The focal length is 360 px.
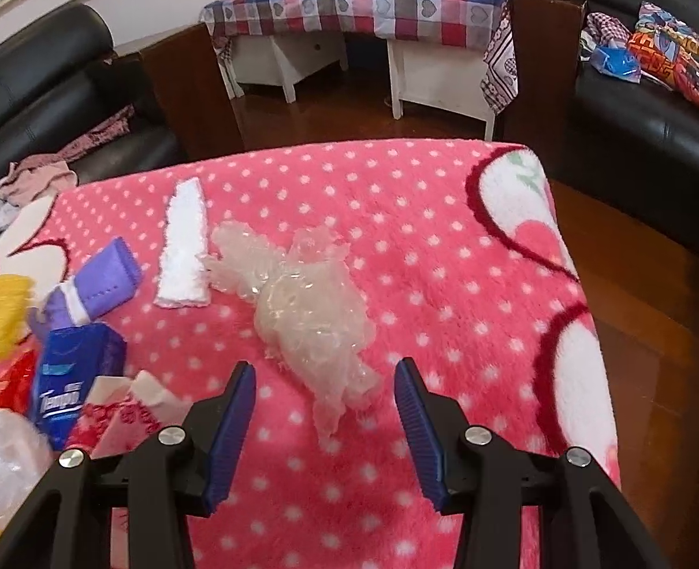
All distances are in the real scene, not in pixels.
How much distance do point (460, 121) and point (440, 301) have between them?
48.81 inches

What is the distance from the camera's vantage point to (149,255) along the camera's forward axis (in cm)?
21.6

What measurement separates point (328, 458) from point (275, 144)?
126.0 centimetres

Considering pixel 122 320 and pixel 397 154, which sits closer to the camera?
pixel 122 320

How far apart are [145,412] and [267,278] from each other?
7.8cm

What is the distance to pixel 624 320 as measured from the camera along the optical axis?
0.648 m

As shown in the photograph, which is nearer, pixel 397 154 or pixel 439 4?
pixel 397 154

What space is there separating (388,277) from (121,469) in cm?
14.7

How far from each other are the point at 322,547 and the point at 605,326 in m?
0.801

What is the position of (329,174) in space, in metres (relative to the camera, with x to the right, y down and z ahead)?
(-0.012, -0.070, 0.221)

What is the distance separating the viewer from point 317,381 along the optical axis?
0.427 feet

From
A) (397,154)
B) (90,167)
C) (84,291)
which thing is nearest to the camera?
(84,291)

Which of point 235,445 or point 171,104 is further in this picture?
point 171,104

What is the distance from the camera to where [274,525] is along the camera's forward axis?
0.390ft

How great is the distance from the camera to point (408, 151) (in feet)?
0.734

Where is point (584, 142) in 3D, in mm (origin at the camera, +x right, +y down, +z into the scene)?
(640, -372, 751)

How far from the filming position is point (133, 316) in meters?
0.188

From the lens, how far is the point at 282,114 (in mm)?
1370

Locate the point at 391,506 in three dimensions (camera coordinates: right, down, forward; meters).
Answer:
(0.018, 0.087, 0.120)

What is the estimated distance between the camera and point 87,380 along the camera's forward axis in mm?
135

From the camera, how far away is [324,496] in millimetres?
126

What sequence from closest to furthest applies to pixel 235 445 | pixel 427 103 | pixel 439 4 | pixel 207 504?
pixel 207 504
pixel 235 445
pixel 439 4
pixel 427 103

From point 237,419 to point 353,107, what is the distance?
1.450 m
